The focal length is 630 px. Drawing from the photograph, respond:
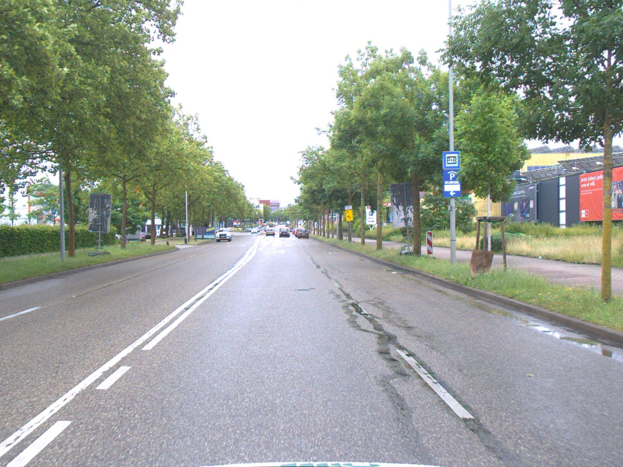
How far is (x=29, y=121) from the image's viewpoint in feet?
84.0

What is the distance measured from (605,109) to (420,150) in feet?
43.3

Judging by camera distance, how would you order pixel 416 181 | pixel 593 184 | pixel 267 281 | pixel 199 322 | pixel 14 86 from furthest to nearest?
pixel 593 184 → pixel 416 181 → pixel 267 281 → pixel 14 86 → pixel 199 322

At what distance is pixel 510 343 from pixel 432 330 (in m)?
1.27

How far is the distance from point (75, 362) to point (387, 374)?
3.58 m

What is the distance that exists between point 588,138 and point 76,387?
10.3 m

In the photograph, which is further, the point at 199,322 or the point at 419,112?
the point at 419,112

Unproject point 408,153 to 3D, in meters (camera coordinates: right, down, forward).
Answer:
(3.92, -3.11, 25.56)

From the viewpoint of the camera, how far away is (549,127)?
12.3 metres

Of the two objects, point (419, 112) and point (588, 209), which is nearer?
point (419, 112)

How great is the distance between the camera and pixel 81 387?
19.9 feet

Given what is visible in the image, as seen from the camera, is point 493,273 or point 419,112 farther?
point 419,112

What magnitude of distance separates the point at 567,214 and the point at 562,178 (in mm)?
2903

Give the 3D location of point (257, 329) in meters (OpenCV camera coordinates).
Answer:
(-0.83, 1.41, 9.76)

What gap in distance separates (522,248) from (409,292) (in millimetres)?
17571

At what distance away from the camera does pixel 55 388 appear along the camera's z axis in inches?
240

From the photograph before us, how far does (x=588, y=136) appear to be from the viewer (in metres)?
12.3

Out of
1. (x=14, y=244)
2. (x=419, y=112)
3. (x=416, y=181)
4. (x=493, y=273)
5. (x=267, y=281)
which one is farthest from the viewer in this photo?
(x=14, y=244)

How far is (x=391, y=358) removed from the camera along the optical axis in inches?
296

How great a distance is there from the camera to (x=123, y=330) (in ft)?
31.8

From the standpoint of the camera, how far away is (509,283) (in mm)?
14801

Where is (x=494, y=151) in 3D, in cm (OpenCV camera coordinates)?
(518, -221, 1792)

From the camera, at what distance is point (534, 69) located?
12286 millimetres
